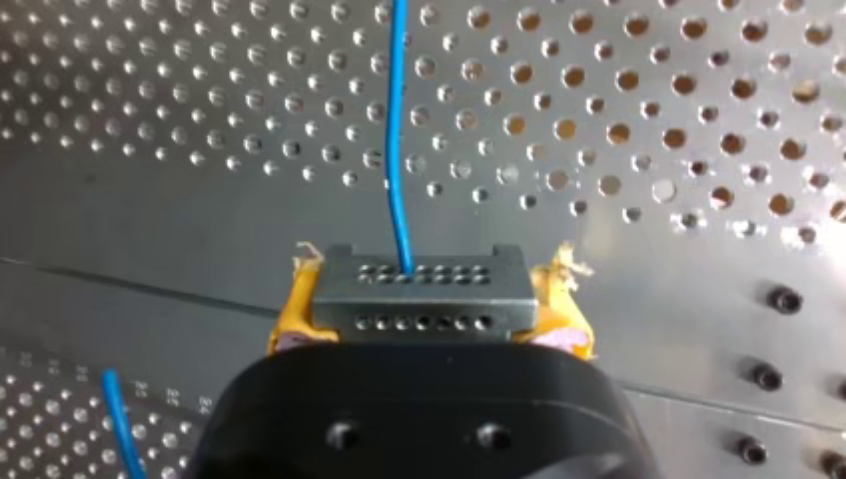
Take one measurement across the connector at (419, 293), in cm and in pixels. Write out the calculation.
Physical size ≈ 4.2 cm
Endpoints: (314, 293), (533, 293)
Size in the image = 533 − 314 = 219 px
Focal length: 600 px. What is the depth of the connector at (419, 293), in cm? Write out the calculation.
Depth = focal length × physical size ÷ size in the image = 600 × 4.2 ÷ 219 = 11.5 cm
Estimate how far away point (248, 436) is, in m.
0.073
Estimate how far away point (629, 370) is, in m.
0.244
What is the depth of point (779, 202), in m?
0.221
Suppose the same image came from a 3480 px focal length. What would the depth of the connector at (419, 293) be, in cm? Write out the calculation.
Depth = focal length × physical size ÷ size in the image = 3480 × 4.2 ÷ 219 = 66.7 cm
